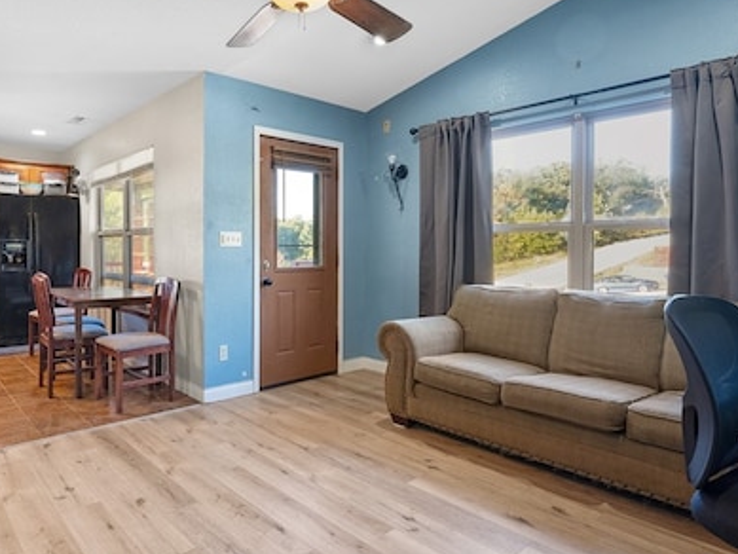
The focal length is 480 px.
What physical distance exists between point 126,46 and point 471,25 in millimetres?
2438

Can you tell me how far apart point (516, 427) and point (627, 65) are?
2.35 meters

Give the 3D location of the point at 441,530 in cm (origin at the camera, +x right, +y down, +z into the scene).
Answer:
(27, 106, 217)

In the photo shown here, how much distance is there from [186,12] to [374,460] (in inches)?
111

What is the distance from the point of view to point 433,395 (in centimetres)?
320

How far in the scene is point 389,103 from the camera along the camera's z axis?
4.51 meters

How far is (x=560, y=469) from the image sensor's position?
9.39 ft

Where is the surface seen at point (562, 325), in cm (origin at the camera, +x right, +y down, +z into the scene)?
(115, 29, 330)

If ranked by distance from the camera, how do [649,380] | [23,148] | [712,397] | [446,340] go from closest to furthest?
[712,397]
[649,380]
[446,340]
[23,148]

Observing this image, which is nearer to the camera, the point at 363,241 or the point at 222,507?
the point at 222,507

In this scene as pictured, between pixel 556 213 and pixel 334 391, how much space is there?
7.11ft

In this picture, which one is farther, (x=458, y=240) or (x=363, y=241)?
(x=363, y=241)

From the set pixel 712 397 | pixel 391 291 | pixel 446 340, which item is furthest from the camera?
pixel 391 291

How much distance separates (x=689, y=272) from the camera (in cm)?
311

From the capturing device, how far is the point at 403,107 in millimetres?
4412

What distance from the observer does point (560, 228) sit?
3763mm

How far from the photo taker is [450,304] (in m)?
3.99

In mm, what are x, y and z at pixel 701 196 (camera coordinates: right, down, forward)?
(1764, -455, 3026)

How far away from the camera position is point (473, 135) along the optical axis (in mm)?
3862

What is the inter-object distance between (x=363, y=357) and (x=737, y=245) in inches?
114

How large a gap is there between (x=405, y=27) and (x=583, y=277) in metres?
2.21

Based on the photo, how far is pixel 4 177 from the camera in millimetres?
4827

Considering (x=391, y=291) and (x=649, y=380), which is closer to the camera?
(x=649, y=380)
